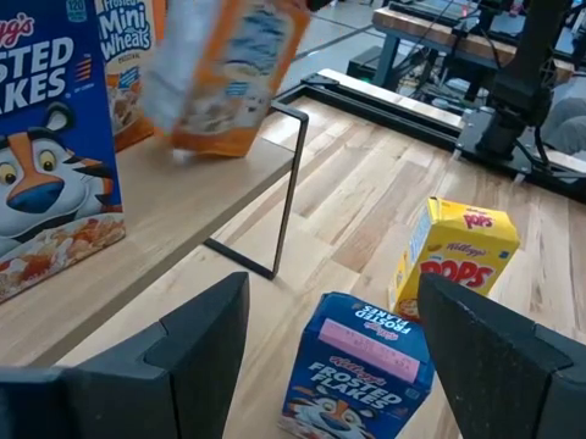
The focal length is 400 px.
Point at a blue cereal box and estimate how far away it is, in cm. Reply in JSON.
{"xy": [358, 390], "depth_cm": 22.4}
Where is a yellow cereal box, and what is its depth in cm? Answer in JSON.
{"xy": [464, 243], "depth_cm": 32.2}
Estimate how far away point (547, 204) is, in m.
0.62
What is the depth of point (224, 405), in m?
0.08
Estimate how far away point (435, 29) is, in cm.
155.4
